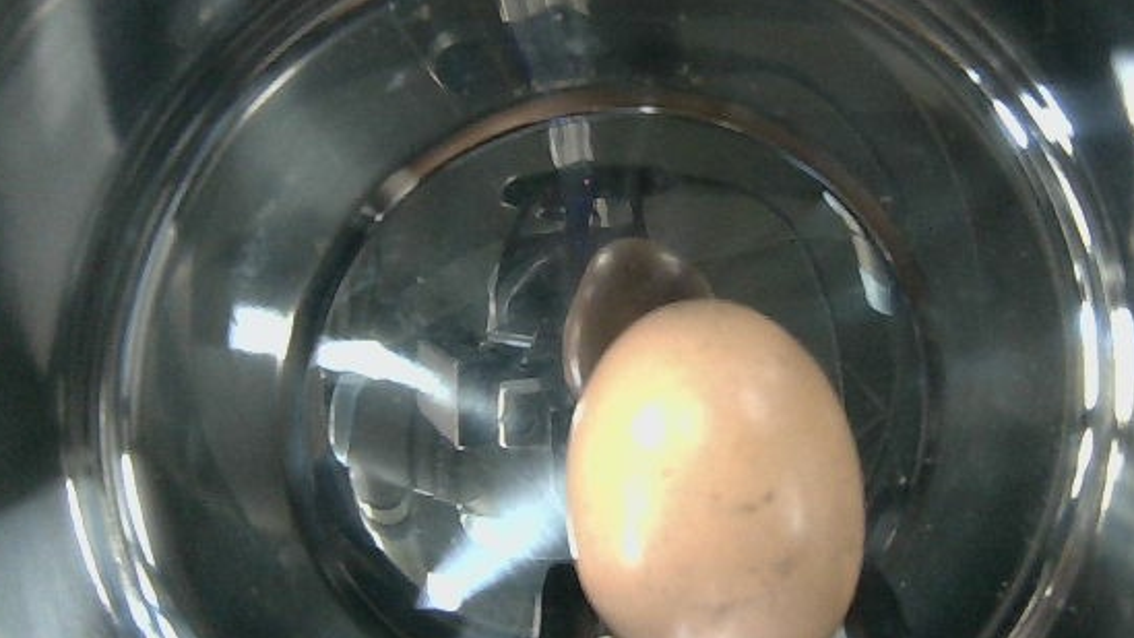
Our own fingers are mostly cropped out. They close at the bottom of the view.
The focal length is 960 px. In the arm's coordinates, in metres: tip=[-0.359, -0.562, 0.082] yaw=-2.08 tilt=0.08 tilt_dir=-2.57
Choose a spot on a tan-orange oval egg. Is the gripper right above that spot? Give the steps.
Tan-orange oval egg: at (717, 519)
Where the gripper would land: (711, 622)
Gap right in the image ≈ -0.004 m
Gap up in the image ≈ 0.030 m
Image right, in the arm's axes = (cos(yaw), sin(yaw)) = (cos(-2.08), sin(-2.08)) = (-0.487, -0.873)
Image up, in the arm's axes = (-sin(yaw), cos(yaw)) = (0.873, -0.487)
Move = gap right * image right + gap up * image up = -0.004 * (-0.487, -0.873) + 0.030 * (0.873, -0.487) = (0.028, -0.011) m
New position = tip + move = (-0.359, -0.562) + (0.028, -0.011) = (-0.331, -0.573) m
Length of the move = sqrt(0.028^2 + (-0.011)^2) = 0.030 m
Lined up (within 0.02 m)? 0.030 >= 0.02, so no
